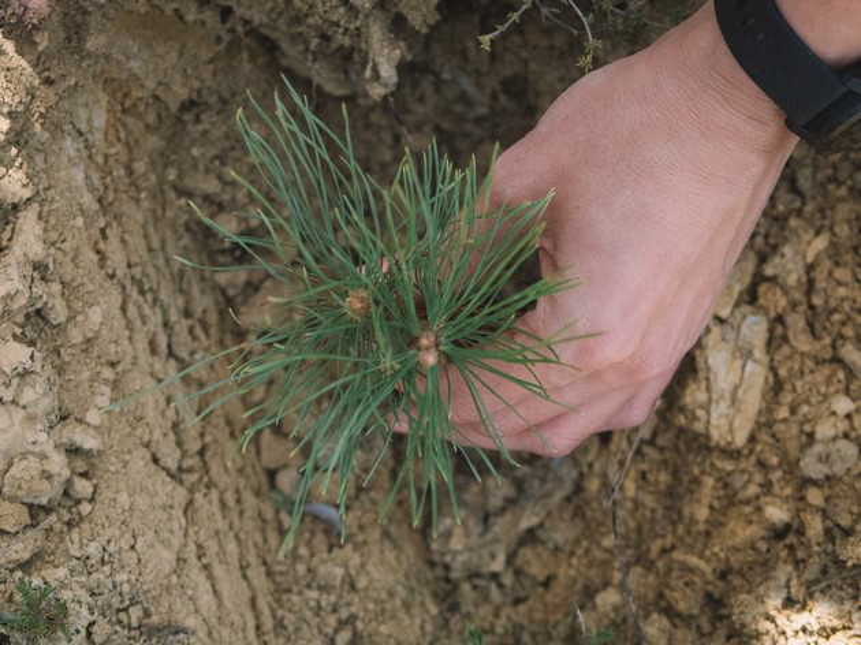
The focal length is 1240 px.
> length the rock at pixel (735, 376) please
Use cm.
5.7 centimeters.
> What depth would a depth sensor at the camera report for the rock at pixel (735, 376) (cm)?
50.7 centimeters.
